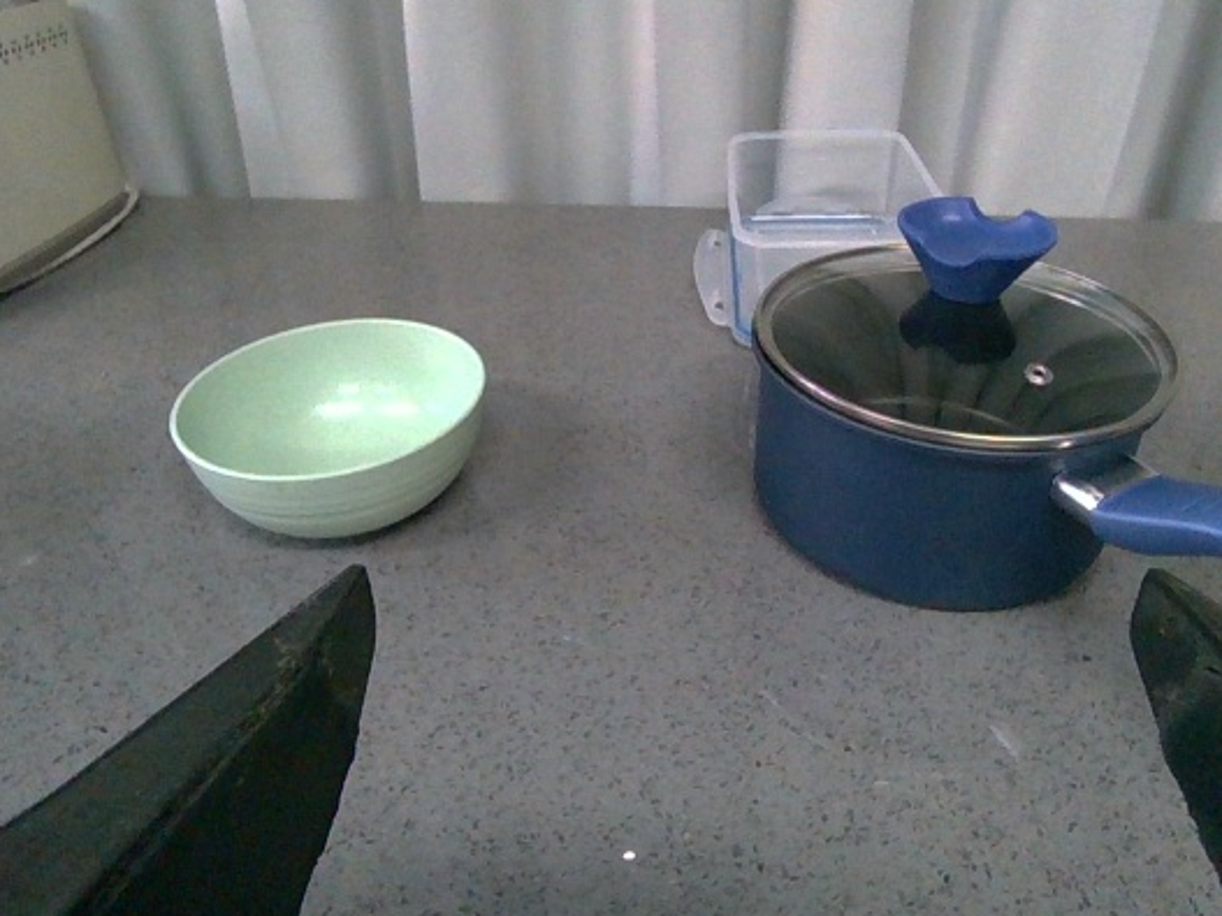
[request] Can you estimate how wide the green bowl actually is?
[reply] about 12.4 cm
[request] How much distance separates the camera from the long handle at column 1139, row 511?
[reply] about 30.0 cm
